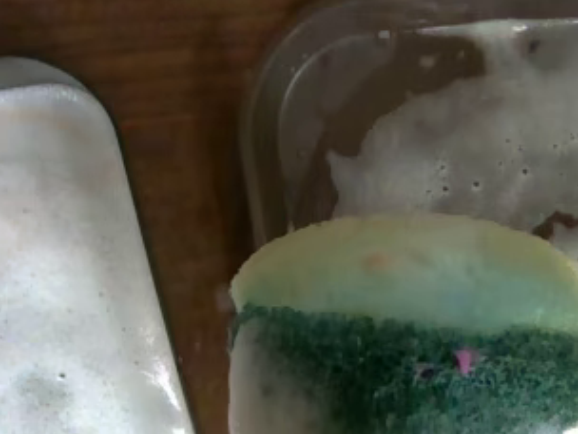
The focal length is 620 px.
Quick one: depth of the spot at pixel (x=548, y=193)? -> About 23.8 cm.
What's the depth of the spot at pixel (x=409, y=33) in this frame? -> I'd say 22.2 cm.
Looking at this photo, what's the depth of the spot at pixel (x=286, y=229)? -> The spot at pixel (x=286, y=229) sits about 23.4 cm away.
What distance separates the spot at pixel (x=548, y=193) from the spot at pixel (x=156, y=389)? -> Around 17.2 cm.
